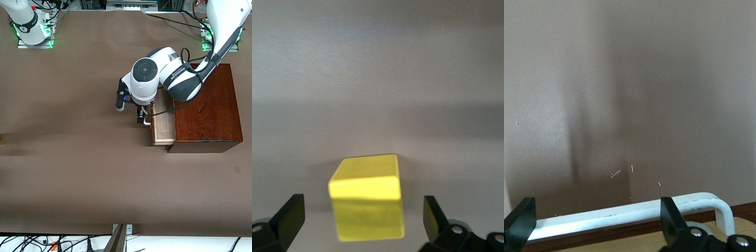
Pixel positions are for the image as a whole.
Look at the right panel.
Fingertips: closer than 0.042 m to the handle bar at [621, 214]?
yes
